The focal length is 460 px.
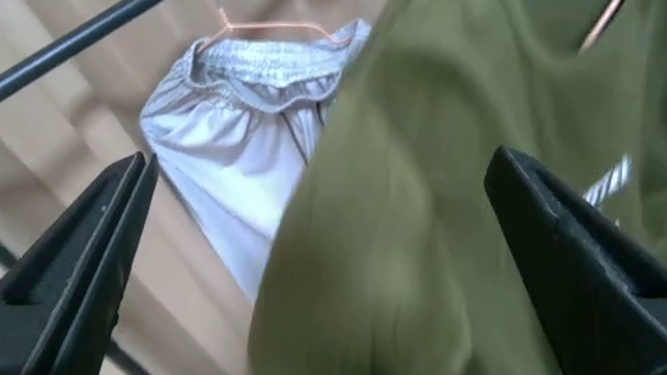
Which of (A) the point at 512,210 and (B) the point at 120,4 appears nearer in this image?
(A) the point at 512,210

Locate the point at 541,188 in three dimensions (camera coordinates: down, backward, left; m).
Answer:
(0.000, -0.145, -0.062)

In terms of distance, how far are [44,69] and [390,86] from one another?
1.309 ft

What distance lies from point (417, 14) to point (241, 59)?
0.409 meters

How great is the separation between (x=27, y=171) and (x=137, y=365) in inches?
13.43

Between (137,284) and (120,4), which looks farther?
(137,284)

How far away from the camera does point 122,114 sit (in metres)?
0.647

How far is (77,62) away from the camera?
23.00 inches

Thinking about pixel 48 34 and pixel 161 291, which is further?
pixel 161 291

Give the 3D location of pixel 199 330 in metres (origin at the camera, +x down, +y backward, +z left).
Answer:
(0.309, -0.963, 0.290)

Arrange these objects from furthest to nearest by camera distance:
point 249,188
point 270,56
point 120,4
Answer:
1. point 249,188
2. point 270,56
3. point 120,4

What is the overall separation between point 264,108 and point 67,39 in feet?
0.805

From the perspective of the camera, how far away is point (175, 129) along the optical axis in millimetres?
658

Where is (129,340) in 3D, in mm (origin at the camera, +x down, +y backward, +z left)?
(285, -817, 380)

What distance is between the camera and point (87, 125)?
61.2cm

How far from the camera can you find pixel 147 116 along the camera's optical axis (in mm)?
666

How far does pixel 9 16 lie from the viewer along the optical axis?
0.507 m

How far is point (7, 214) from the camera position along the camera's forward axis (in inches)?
24.74

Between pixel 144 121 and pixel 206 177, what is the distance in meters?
0.127

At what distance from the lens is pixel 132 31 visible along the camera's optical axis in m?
0.649

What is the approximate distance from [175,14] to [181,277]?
1.588 feet

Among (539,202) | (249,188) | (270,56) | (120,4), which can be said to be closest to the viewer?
(539,202)

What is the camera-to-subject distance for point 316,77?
23.30 inches
